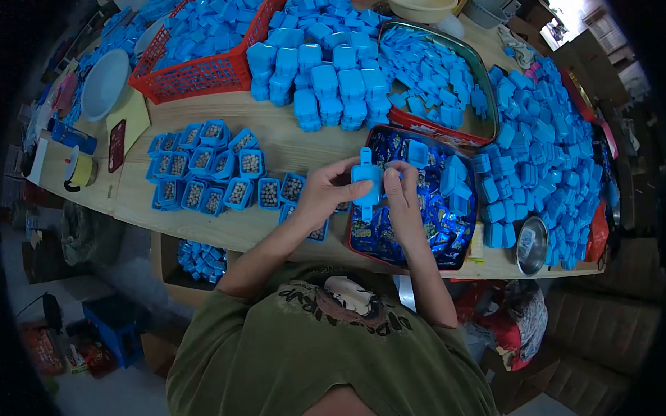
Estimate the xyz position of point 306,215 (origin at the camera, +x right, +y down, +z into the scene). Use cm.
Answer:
(-3.6, 1.0, 30.3)

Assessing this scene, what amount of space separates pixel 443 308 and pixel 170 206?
55.4 cm

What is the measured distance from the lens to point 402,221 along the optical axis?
11.10 inches

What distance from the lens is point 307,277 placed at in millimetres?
387

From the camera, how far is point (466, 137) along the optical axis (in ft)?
1.373

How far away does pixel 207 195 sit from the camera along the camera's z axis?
15.57 inches

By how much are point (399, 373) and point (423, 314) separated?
16.2cm

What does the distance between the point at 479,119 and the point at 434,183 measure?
276 millimetres

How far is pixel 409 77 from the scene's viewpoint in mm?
452

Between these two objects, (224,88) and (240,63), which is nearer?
(240,63)

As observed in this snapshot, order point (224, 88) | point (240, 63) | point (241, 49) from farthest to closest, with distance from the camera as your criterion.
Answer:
1. point (224, 88)
2. point (240, 63)
3. point (241, 49)

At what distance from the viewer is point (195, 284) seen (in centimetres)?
97.7

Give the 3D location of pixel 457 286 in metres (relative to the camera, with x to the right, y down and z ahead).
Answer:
(0.705, 0.437, 1.045)

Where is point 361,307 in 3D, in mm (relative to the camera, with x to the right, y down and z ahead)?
(40, 141, 290)

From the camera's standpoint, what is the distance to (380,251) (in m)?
0.415

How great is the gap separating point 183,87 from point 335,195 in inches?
19.95

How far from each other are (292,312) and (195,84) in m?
0.560

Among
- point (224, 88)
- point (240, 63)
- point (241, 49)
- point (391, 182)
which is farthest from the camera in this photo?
point (224, 88)

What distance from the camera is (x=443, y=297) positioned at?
30.8cm

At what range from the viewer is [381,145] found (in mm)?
407

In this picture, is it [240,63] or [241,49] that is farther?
[240,63]

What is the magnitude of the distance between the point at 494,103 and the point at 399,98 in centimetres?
27.6

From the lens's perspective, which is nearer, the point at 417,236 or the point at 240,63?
the point at 417,236
